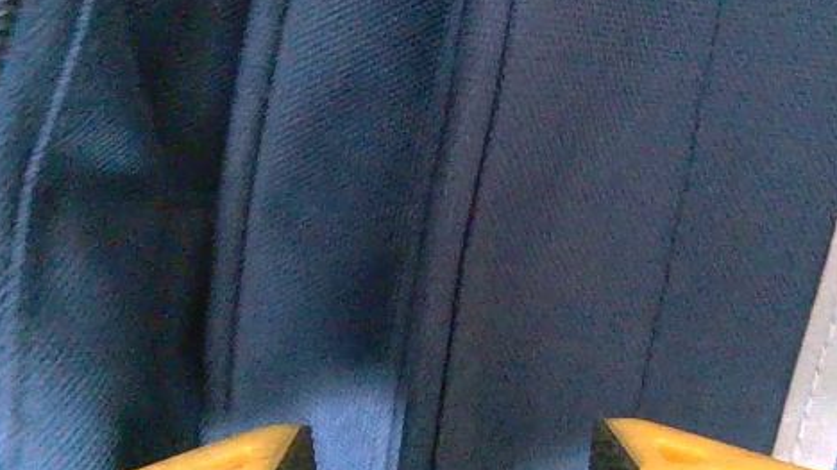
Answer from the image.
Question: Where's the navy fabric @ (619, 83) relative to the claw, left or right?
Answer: Right

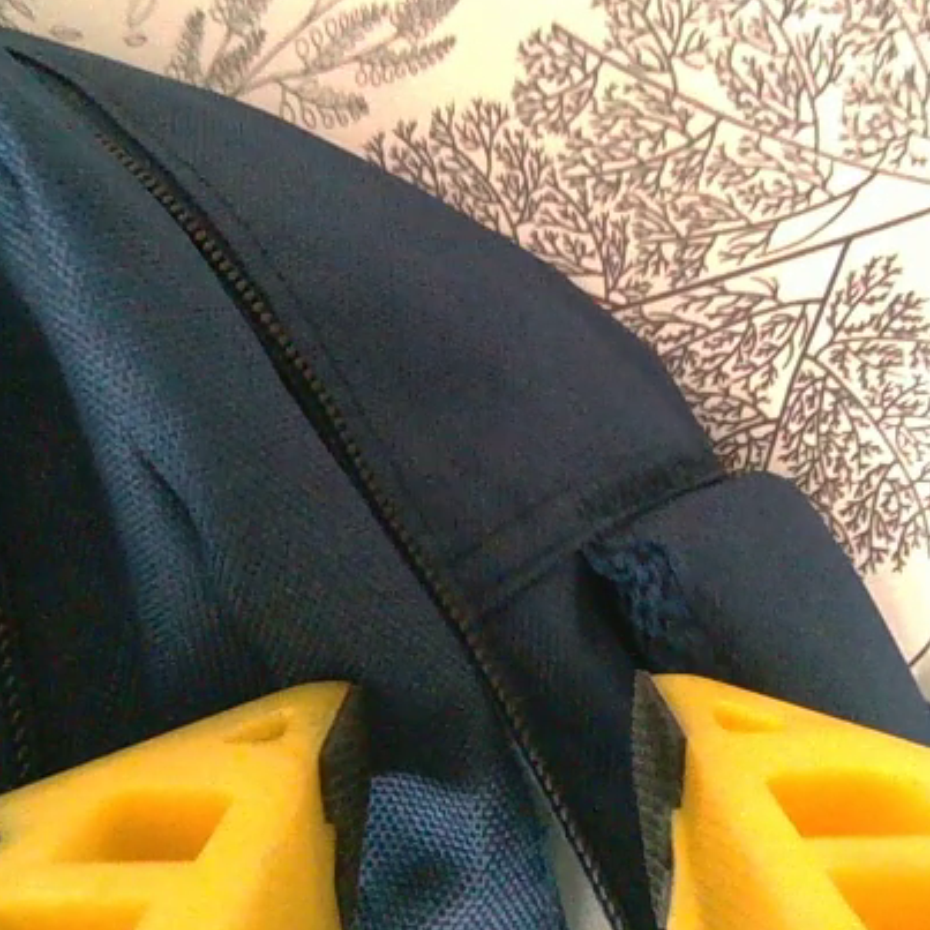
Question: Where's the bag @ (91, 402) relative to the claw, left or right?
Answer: Left

